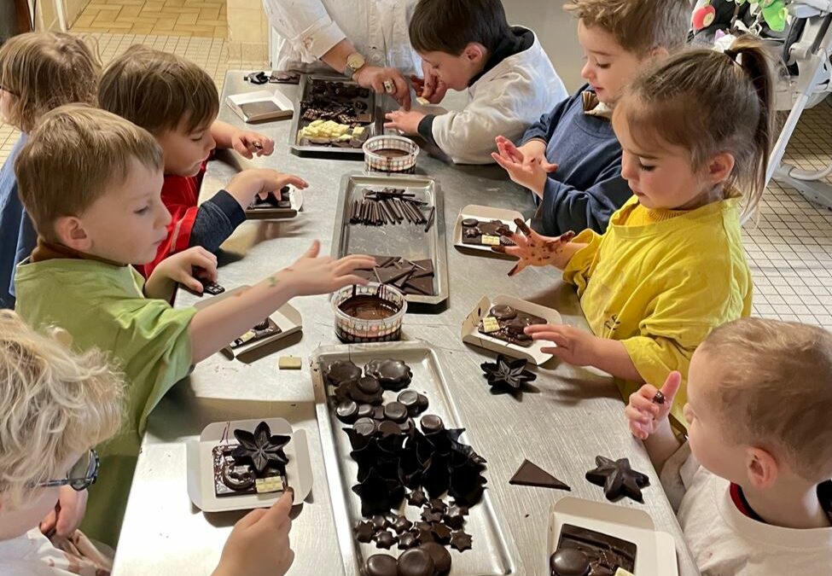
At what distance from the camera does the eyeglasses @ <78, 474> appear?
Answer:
about 5.3 feet
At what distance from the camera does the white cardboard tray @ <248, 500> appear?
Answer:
about 5.7 feet
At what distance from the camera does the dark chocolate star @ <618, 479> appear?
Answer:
about 6.0 feet
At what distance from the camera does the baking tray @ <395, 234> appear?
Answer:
about 8.0 feet
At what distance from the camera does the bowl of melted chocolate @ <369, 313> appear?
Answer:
about 7.0 feet
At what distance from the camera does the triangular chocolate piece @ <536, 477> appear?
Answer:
about 6.0 feet
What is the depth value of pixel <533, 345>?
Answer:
about 6.9 feet
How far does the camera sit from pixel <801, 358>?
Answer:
about 5.5 feet
